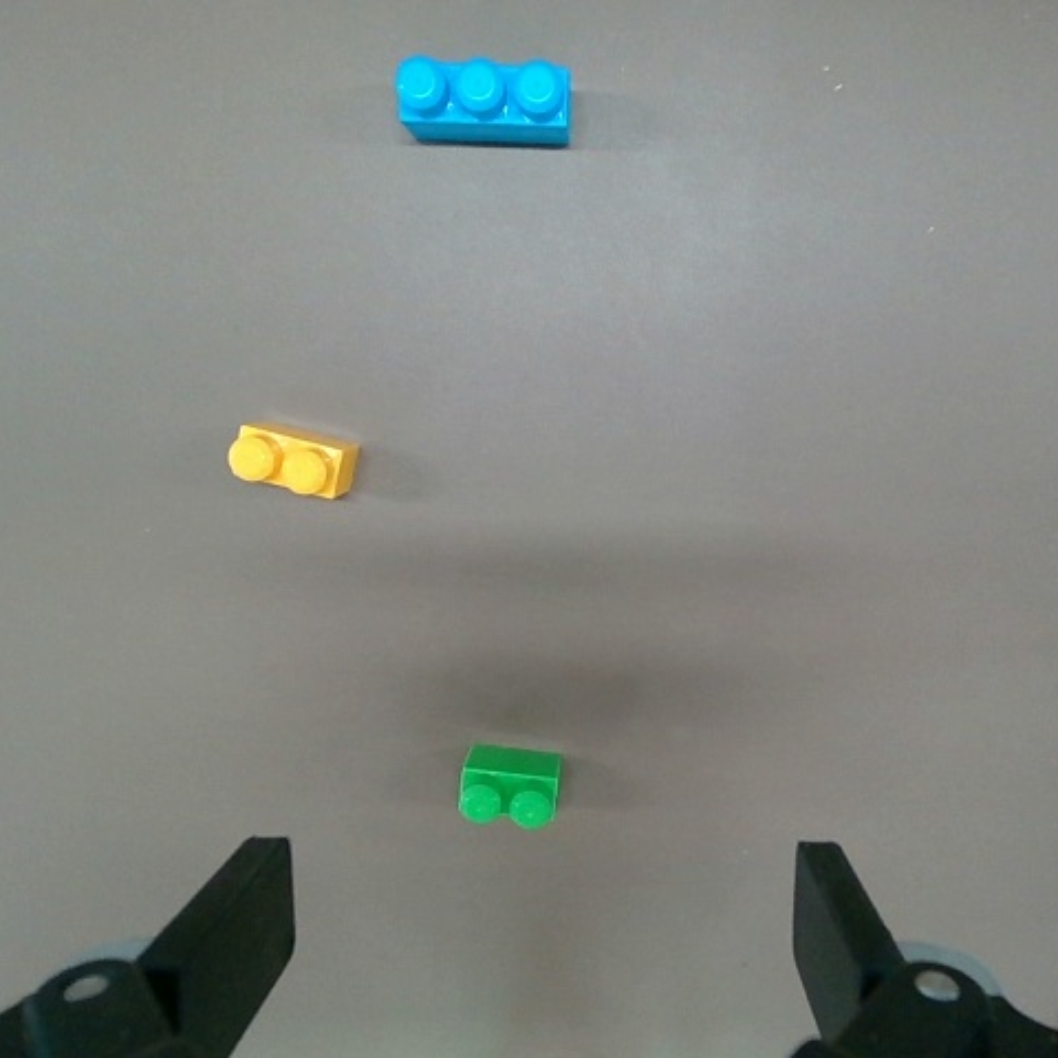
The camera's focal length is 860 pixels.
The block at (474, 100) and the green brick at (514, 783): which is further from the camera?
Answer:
Farther: the green brick
